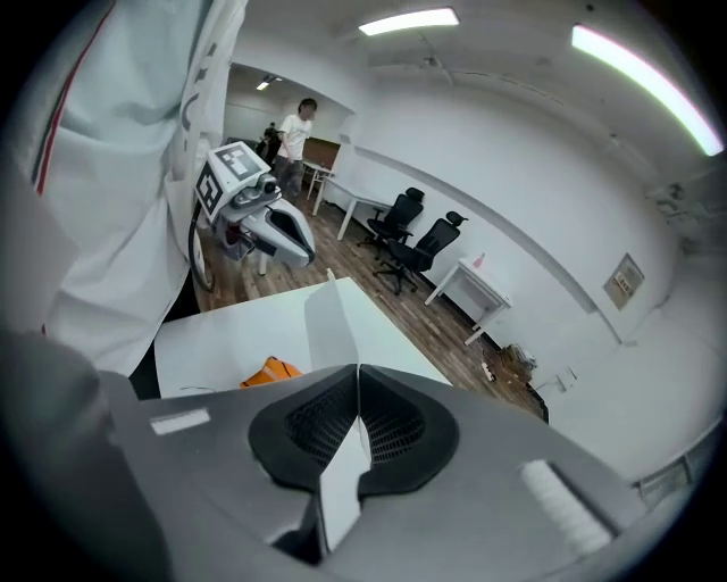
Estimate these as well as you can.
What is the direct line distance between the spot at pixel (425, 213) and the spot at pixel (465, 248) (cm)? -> 76.1 cm
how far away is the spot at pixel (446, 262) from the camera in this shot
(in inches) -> 87.1 in
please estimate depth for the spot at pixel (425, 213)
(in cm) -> 229.4 cm
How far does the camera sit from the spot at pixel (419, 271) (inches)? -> 75.4 in
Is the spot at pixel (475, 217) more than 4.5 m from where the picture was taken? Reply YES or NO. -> NO
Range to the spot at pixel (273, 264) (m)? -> 1.646 m
